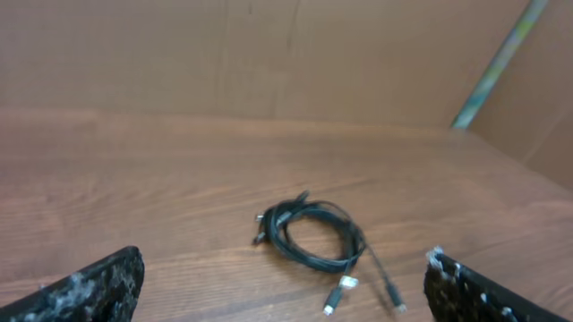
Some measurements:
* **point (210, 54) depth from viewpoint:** 58.1 centimetres
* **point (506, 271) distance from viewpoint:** 45.2 centimetres
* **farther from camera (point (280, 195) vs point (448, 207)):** point (448, 207)
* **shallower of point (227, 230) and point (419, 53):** point (227, 230)
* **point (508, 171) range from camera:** 79.7 centimetres
